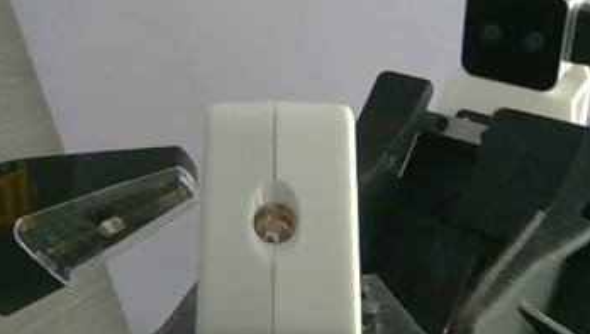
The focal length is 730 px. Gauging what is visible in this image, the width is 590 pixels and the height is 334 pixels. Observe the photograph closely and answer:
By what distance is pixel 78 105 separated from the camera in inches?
34.37

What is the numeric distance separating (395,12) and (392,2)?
0.039ft

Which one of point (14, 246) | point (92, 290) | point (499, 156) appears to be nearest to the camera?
point (499, 156)

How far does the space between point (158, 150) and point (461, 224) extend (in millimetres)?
373

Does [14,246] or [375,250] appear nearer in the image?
[375,250]

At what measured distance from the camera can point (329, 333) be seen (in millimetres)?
91

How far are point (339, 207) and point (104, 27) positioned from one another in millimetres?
819

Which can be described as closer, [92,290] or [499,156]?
[499,156]

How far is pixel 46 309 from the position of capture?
0.697 meters

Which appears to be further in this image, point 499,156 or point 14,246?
point 14,246

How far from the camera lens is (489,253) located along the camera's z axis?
26.7 centimetres

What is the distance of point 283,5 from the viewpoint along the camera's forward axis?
2.747 ft

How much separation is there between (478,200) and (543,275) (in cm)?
5.2

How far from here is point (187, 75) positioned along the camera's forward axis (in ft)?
2.809

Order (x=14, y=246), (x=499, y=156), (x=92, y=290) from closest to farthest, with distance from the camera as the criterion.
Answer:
(x=499, y=156)
(x=14, y=246)
(x=92, y=290)

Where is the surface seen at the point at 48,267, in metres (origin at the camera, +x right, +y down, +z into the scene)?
(-0.200, 0.082, 0.596)

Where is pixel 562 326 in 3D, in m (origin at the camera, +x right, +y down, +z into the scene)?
(0.087, 0.052, 0.234)

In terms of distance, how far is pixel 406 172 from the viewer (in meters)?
0.289

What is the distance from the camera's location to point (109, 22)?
86.3 centimetres

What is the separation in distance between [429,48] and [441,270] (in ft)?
1.926

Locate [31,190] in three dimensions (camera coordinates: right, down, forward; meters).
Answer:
(-0.216, 0.020, 0.604)

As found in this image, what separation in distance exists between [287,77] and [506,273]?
2.158 ft

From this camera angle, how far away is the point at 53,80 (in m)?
0.870
